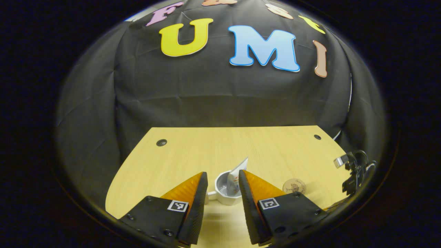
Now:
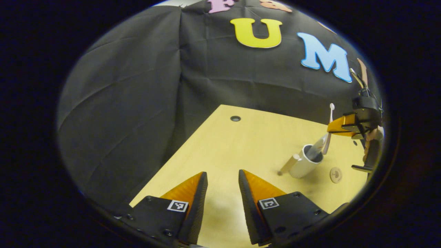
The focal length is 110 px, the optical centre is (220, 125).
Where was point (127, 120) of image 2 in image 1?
[80, 153]
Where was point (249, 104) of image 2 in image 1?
[180, 121]
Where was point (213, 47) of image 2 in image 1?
[140, 65]
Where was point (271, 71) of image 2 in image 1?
[195, 80]
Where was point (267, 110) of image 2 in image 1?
[201, 125]
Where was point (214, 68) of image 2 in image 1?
[141, 88]
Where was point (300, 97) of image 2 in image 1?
[235, 103]
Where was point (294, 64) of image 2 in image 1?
[223, 65]
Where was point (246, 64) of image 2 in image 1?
[169, 78]
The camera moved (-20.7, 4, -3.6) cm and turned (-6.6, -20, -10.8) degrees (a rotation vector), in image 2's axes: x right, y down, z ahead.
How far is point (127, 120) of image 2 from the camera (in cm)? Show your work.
In image 1: (80, 153)
Lens distortion: too large to triangulate
Depth ≈ 49.9 cm
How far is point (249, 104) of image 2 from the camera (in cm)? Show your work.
In image 1: (180, 121)
Lens distortion: too large to triangulate
Depth ≈ 76.4 cm
